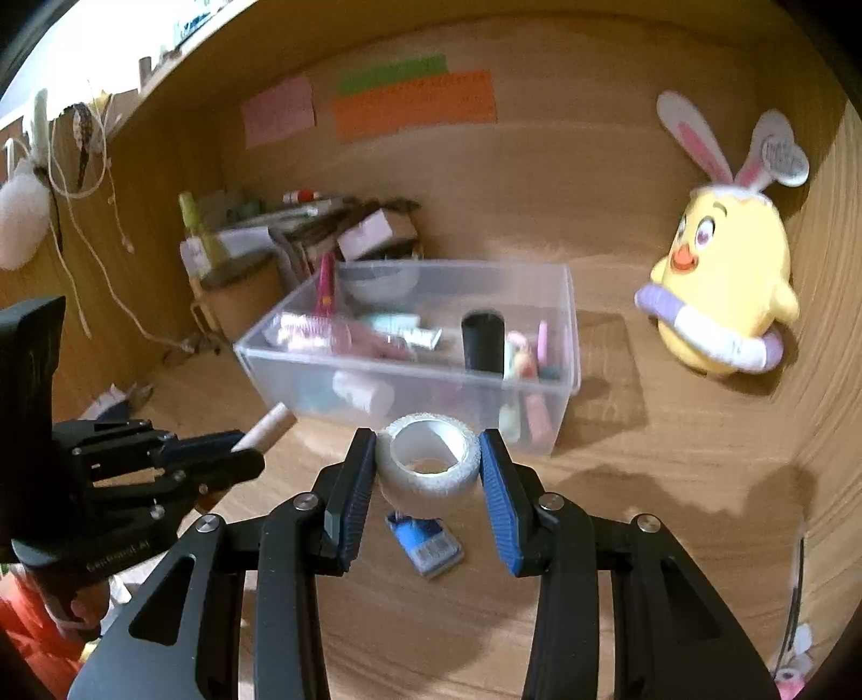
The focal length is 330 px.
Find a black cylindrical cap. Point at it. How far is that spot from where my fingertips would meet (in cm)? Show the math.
Where the fingertips would meet: at (427, 449), depth ≈ 12.9 cm
Black cylindrical cap: at (483, 329), depth ≈ 19.1 cm
Ahead = object depth - fingertip depth = 19.1 - 12.9 = 6.2 cm
Right of the fingertips ≈ 3.3 cm
Down from the fingertips ≈ -5.3 cm
Straight-line distance = √(ahead² + right² + down²) = √(6.2² + 3.3² + (-5.3)²) = 8.8 cm
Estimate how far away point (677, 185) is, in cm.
24.8
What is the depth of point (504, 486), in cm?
8.4
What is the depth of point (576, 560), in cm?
5.4
